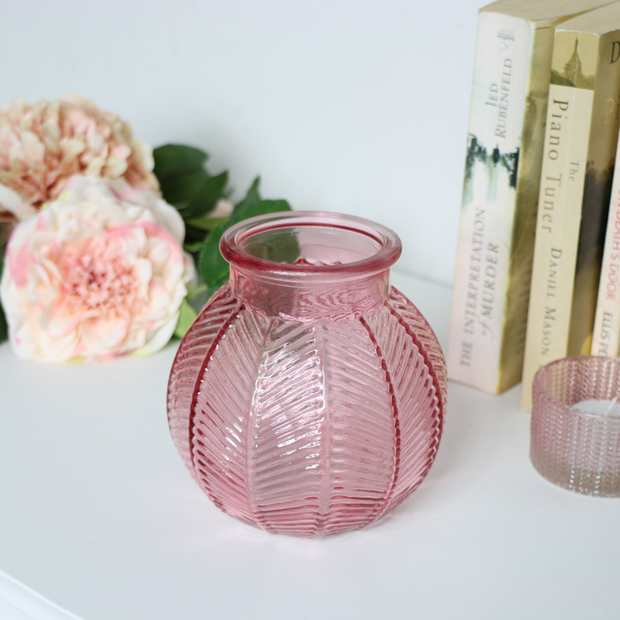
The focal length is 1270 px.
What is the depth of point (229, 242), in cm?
59.7
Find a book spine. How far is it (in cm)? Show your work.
Position in the image: (490, 200)
Edges: (475, 386), (506, 17)
Span in the image = √((506 − 475)² + (386 − 17)²) = 370 px
Real span ≈ 20.8 cm
Distance from the camera = focal length × real span ÷ span in the image = 1270 × 20.8 ÷ 370 = 71.4 cm
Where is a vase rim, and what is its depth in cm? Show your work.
Position in the image: (314, 220)
Edges: (221, 240), (401, 245)
Span in the image = √((401 − 221)² + (245 − 240)²) = 180 px
Real span ≈ 8.6 cm
Distance from the camera = focal length × real span ÷ span in the image = 1270 × 8.6 ÷ 180 = 60.7 cm
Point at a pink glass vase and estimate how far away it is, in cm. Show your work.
Position in the image: (308, 379)
Edges: (303, 535), (312, 214)
Span in the image = √((312 − 303)² + (535 − 214)²) = 321 px
Real span ≈ 14.9 cm
Distance from the camera = focal length × real span ÷ span in the image = 1270 × 14.9 ÷ 321 = 59.0 cm
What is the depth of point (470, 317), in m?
0.75
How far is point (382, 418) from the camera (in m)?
0.59
